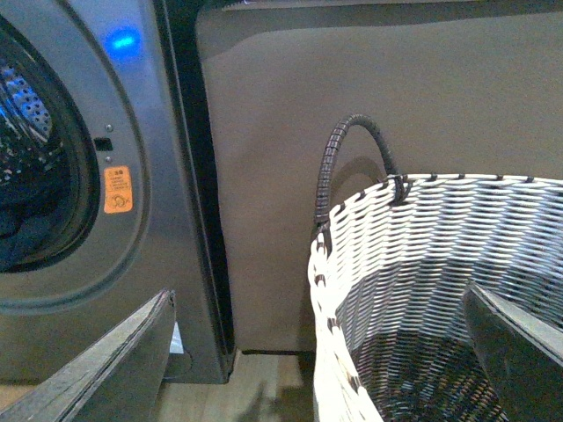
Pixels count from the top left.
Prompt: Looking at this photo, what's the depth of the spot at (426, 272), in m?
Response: 0.457 metres.

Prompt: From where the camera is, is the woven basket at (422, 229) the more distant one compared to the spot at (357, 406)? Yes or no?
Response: Yes.

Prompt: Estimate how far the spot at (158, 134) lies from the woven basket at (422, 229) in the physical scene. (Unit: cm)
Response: I get 32.0 centimetres.

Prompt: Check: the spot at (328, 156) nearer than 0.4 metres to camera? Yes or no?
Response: Yes.

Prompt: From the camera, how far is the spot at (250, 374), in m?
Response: That's 0.650 metres.

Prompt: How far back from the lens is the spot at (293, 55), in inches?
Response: Around 13.5 inches.

